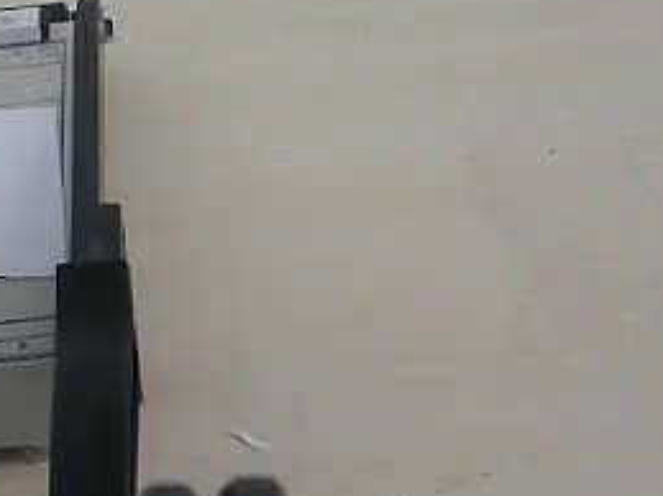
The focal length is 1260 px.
whether the cutter blade at [88, 315] is farther from the viewer than the spot at [285, 98]
no
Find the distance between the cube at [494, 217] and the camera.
not visible
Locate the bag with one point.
no bag visible
